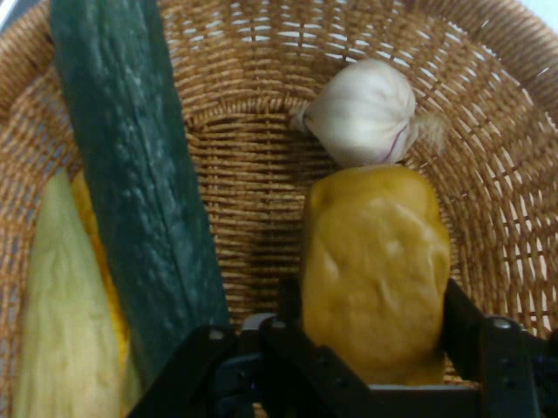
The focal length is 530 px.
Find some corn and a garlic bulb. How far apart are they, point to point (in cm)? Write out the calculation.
Corn: at (60, 304), depth ≈ 20.0 cm
Garlic bulb: at (364, 111), depth ≈ 21.5 cm
Offset across the image ≈ 13.9 cm
Depth offset = 21.5 - 20.0 = 1.5 cm
Distance = √(offset across the image² + depth offset²) = √(13.9² + 1.5²) = 14.0 cm
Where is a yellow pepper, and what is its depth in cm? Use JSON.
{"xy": [375, 269], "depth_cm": 15.5}
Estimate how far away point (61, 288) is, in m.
0.202
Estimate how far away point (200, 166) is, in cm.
25.8
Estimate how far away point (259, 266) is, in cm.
24.6
